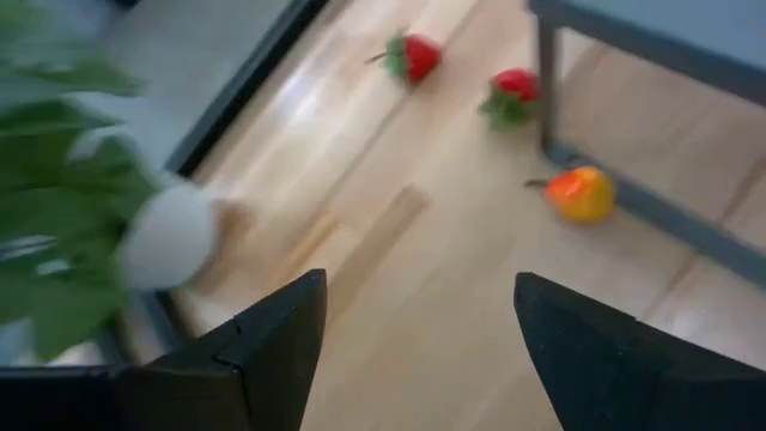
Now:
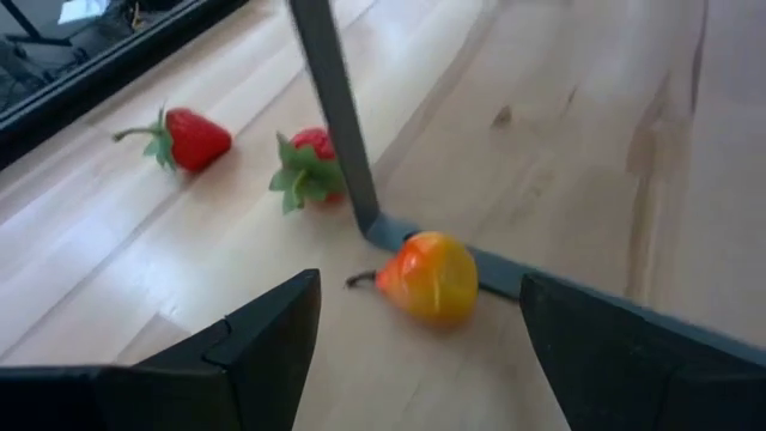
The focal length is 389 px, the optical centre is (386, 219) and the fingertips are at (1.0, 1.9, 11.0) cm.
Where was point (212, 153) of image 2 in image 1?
[430, 66]
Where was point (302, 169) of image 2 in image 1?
[504, 103]
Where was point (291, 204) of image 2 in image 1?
[493, 127]
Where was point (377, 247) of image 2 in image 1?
[549, 161]
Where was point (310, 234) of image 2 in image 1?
[503, 145]
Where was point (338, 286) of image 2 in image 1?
[517, 185]
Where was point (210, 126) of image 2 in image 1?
[430, 47]
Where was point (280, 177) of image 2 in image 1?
[486, 105]
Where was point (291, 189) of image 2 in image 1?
[494, 117]
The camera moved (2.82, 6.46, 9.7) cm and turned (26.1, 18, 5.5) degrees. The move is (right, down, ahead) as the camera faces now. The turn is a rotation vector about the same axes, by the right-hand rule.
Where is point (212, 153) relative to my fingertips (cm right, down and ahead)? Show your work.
In image 1: (430, 66)
Lens distortion: small
With the camera's turn undone = (430, 66) rotated by (-26.1, -18, -5.5) degrees = (300, 253)
Parallax in y = 253 - 153 = 100 px
Pixels from centre = 253 - 219 = 34 px
Depth = (focal length · move down - pixels from centre · move ahead) / parallax = (389 · 6.46 - 34 · 9.7) / 100 = (2512.94 - 329.8) / 100 = 2183.14 / 100 = 21.8 cm
Right of the camera = (x - centre x) · depth / focal length = (212 - 386) · 21.8 / 389 = -9.8 cm
Down from the camera = (y - centre y) · depth / focal length = (153 - 219) · 21.8 / 389 = -3.7 cm
From the fingertips = (right, down, depth) - fingertips = (-9.8, -3.7, 21.8) - (1.0, 1.9, 11.0) = (-10.8, -5.6, 10.8) cm
Between the fingers? no
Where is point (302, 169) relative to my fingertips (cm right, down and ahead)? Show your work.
In image 1: (504, 103)
Lens distortion: small
With the camera's turn undone = (504, 103) rotated by (-26.1, -18, -5.5) degrees = (373, 282)
Parallax in y = 282 - 169 = 113 px
Pixels from centre = 282 - 219 = 63 px
Depth = (focal length · move down - pixels from centre · move ahead) / parallax = (389 · 6.46 - 63 · 9.7) / 113 = (2512.94 - 611.1) / 113 = 1901.84 / 113 = 16.8 cm
Right of the camera = (x - centre x) · depth / focal length = (302 - 386) · 16.8 / 389 = -3.6 cm
Down from the camera = (y - centre y) · depth / focal length = (169 - 219) · 16.8 / 389 = -2.2 cm
From the fingertips = (right, down, depth) - fingertips = (-3.6, -2.2, 16.8) - (1.0, 1.9, 11.0) = (-4.6, -4.1, 5.8) cm
Between the fingers? no
